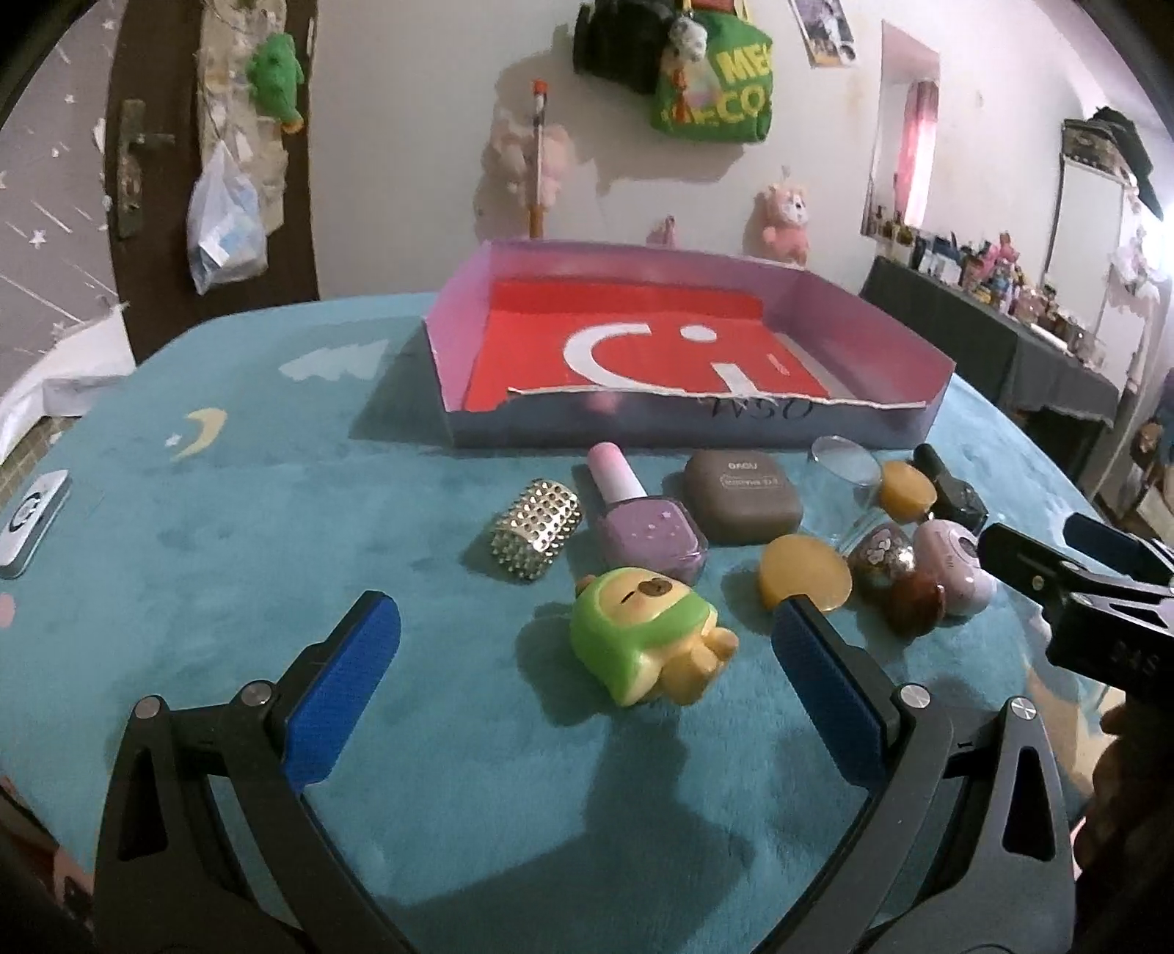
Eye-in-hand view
In terms of the image's left and right, which way does the studded silver cylinder go to reach the brown case seen at (740, 495)?
Answer: right
Is the studded silver cylinder under 0.05 m across?
Answer: yes
If the purple nail polish bottle seen at (646, 529) had to go to where the brown case seen at (740, 495) is, what would the move be in the camera's left/right, up/down and forward/back directions?
Answer: right: 0.043 m / up: 0.011 m / forward: 0.020 m
